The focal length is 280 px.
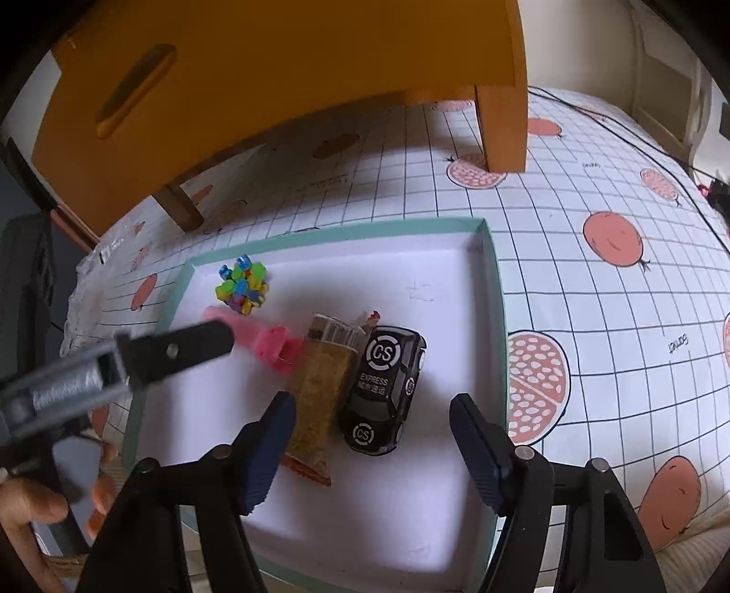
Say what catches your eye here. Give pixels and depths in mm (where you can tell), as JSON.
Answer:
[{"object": "black toy car", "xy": [388, 388], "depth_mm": 138}, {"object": "pink ribbed clip", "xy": [276, 347], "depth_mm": 168}, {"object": "teal-rimmed white tray", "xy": [495, 292], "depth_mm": 155}, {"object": "brown snack packet", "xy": [324, 383], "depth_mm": 152}, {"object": "multicoloured block ball", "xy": [242, 285], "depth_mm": 199}, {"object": "slot handle", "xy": [137, 87]}]

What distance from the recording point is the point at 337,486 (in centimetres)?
14.6

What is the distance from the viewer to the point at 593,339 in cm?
13.9

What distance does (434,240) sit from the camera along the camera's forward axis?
196mm

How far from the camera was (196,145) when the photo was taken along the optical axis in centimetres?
12.1

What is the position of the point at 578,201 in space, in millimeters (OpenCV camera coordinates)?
(196, -112, 191)

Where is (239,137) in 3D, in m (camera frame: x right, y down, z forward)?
(-0.073, -0.103, 0.119)

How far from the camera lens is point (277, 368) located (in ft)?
0.59

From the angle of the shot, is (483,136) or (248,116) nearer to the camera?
(248,116)

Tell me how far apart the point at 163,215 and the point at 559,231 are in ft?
2.31

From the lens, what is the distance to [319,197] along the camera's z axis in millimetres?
289

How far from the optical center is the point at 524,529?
0.143 ft

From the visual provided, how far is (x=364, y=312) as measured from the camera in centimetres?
19.6

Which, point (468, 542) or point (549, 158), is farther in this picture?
point (549, 158)

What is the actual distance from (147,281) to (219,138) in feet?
1.17

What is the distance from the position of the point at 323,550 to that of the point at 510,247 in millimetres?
248

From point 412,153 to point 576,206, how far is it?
19.4 cm

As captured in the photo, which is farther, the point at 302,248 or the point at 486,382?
the point at 302,248
